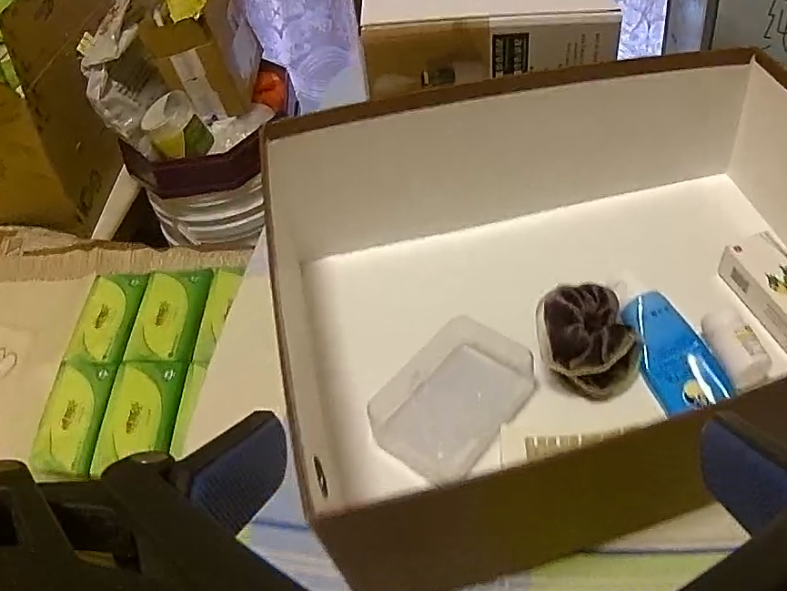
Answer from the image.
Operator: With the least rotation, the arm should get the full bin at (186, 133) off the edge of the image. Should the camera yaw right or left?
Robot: right
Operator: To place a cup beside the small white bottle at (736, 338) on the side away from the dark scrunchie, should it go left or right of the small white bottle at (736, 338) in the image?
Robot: right
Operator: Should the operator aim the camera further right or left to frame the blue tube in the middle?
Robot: right
